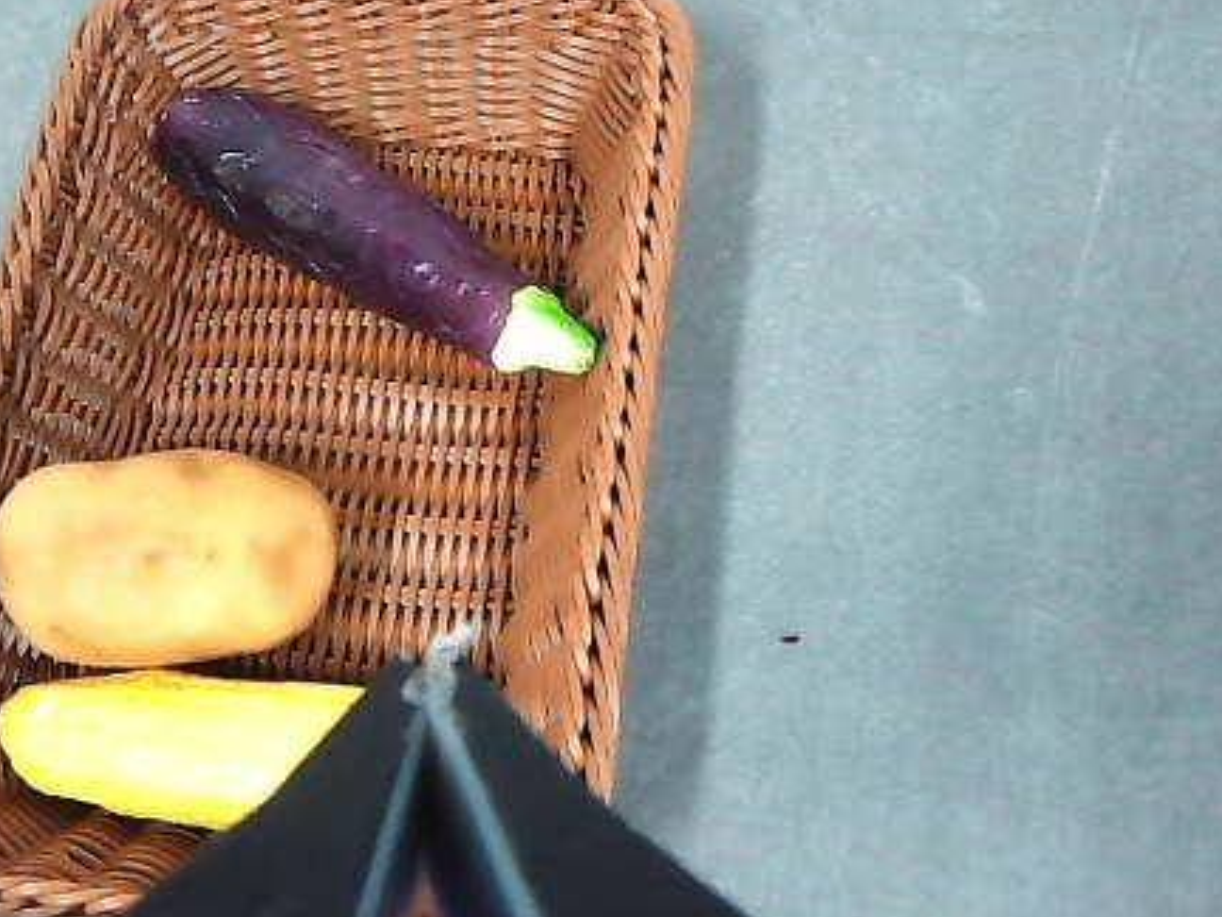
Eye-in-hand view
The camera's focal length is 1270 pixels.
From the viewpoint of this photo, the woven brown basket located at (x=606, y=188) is 38 centimetres away.
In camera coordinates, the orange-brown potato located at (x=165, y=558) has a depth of 32 centimetres.
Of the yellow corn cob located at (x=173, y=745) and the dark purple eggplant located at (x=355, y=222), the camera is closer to the yellow corn cob.
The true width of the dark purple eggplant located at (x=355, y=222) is 4 centimetres.
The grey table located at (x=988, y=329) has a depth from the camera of 39 centimetres.
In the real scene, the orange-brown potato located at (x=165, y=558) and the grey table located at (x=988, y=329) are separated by 25 centimetres, point to point.
